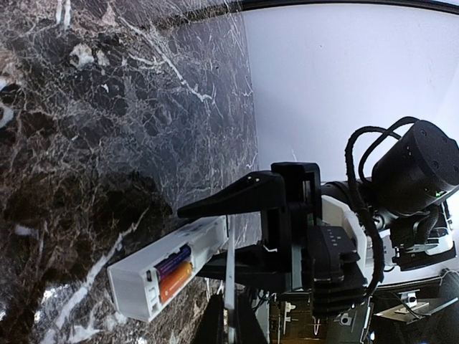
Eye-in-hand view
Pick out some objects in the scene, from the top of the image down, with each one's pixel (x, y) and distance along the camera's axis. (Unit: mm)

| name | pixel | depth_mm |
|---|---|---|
| purple battery | [168, 265] | 125 |
| orange battery | [169, 285] | 121 |

